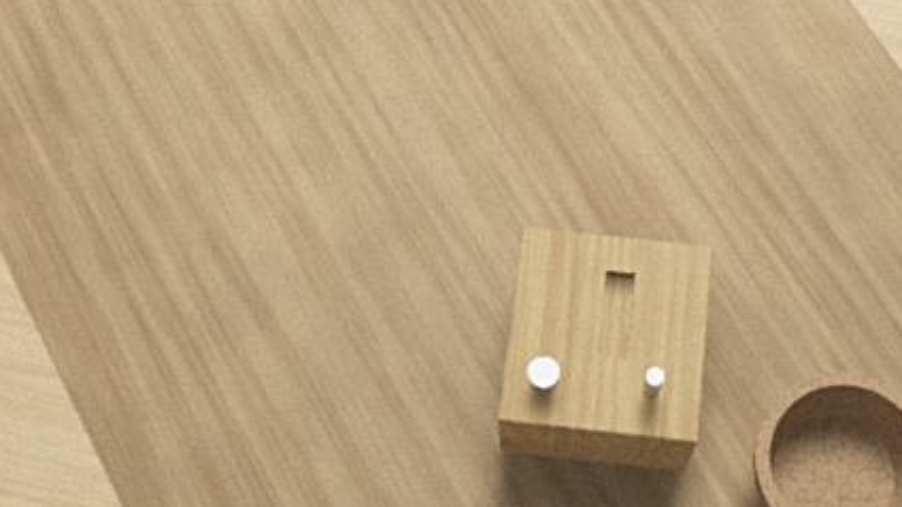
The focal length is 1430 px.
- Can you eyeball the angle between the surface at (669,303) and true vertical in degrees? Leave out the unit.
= 90
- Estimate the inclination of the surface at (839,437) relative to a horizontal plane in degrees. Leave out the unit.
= 0
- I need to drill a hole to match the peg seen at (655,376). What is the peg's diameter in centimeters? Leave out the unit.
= 0.6
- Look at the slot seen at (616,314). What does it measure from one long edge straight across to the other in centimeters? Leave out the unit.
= 1.0
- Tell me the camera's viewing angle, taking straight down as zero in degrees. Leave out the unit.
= 22
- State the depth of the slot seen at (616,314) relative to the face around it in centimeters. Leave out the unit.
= 0.5
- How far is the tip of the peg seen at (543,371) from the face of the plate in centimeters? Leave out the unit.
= 1.0
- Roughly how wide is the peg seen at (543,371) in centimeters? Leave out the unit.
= 1.0
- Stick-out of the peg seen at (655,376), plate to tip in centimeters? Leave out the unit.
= 1.8
